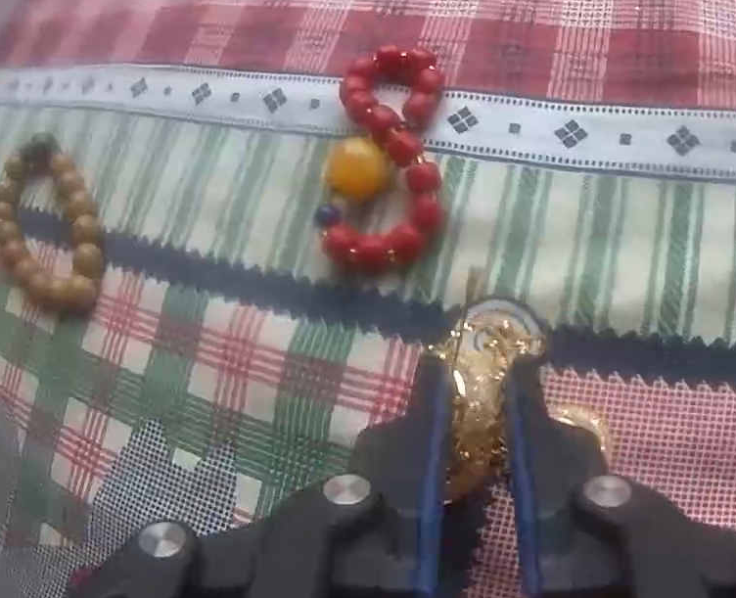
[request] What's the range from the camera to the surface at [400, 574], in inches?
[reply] 2.8 in
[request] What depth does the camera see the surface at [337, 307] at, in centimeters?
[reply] 16.8 cm
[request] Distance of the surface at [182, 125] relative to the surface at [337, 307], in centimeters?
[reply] 9.4 cm
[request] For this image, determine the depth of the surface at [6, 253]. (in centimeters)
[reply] 21.0 cm
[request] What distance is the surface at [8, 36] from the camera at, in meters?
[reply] 0.267 m
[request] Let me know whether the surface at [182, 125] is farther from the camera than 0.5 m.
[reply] No
